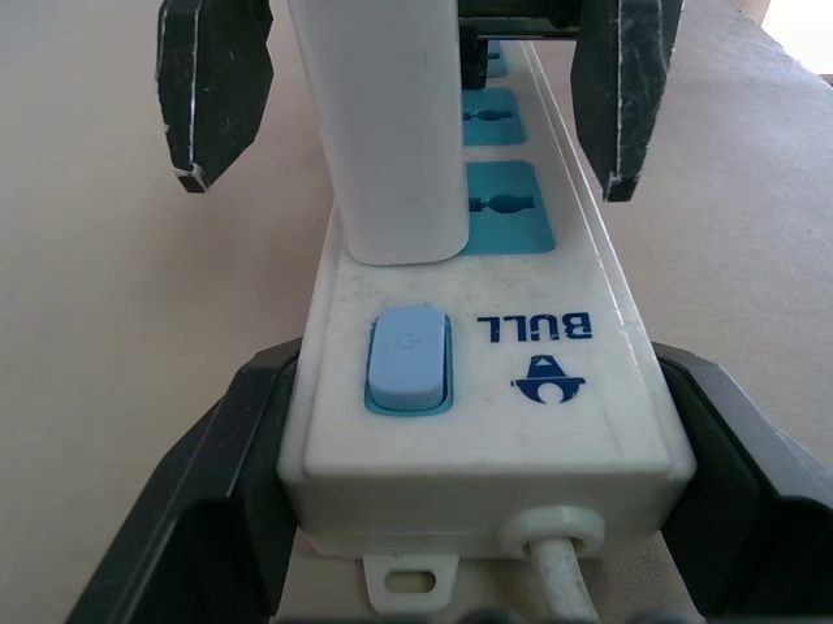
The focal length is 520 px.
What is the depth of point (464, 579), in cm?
9.2
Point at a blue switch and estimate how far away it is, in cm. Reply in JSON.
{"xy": [406, 371], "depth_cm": 7.3}
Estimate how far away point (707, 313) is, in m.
0.129
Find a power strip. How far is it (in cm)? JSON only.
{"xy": [560, 441], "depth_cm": 6.9}
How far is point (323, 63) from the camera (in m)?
0.070
